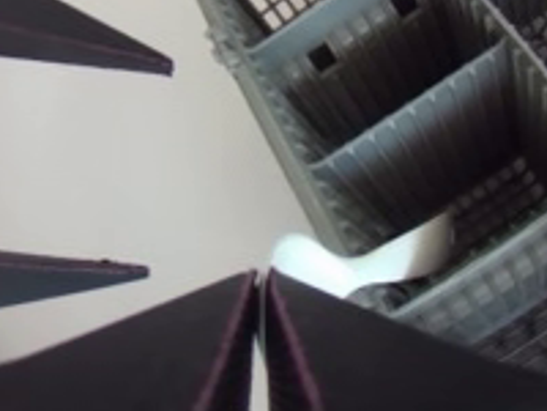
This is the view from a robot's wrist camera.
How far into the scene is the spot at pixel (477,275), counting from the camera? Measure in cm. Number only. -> 15.7
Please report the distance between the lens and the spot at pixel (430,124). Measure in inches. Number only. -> 7.7
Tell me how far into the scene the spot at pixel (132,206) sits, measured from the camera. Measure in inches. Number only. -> 13.7
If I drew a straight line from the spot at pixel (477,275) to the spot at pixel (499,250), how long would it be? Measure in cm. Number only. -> 0.9
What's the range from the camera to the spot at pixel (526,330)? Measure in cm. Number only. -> 23.6
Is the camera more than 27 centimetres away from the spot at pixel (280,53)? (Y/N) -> N.
